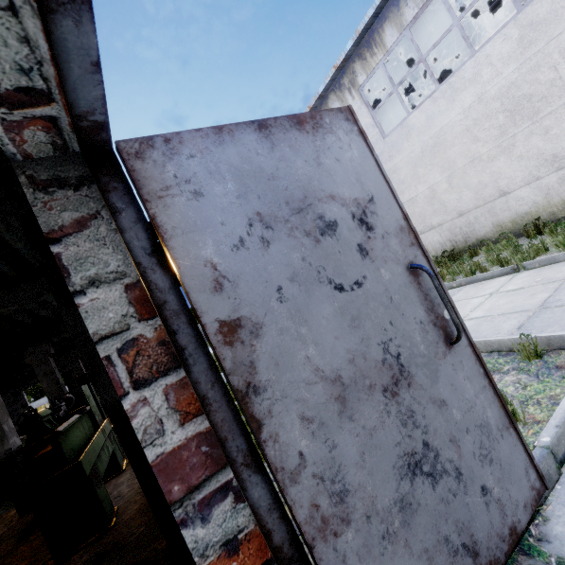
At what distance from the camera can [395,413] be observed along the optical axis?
125cm

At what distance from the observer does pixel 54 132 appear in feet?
3.08

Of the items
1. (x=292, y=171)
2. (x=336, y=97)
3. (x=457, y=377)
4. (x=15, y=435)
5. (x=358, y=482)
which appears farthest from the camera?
(x=336, y=97)

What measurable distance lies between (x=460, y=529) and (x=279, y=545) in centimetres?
79

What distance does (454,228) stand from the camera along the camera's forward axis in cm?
1003

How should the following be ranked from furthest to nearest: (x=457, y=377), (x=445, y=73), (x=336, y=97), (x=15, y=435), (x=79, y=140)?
1. (x=445, y=73)
2. (x=336, y=97)
3. (x=15, y=435)
4. (x=457, y=377)
5. (x=79, y=140)

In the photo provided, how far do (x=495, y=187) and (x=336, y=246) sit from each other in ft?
31.8

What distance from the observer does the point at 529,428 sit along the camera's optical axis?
2046 mm

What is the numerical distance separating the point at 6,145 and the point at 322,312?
45.8 inches

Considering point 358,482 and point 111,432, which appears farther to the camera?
point 111,432

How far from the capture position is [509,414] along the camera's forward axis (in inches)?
59.5

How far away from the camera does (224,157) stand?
3.96 ft

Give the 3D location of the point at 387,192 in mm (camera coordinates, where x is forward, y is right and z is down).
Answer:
(1549, 536, -461)

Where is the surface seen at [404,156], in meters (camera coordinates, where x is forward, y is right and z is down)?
(10.47, 4.21, -4.36)

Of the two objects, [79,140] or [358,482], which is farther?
[358,482]

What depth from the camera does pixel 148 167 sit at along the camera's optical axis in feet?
3.51

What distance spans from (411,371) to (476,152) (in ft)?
32.1

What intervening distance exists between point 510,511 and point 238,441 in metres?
1.33

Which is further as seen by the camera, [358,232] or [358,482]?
[358,232]

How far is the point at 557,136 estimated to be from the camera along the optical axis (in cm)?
722

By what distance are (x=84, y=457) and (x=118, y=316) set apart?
11.0 feet

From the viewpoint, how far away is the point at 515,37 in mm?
7151

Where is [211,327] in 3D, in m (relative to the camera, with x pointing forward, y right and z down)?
(1.03, -0.24, 0.15)
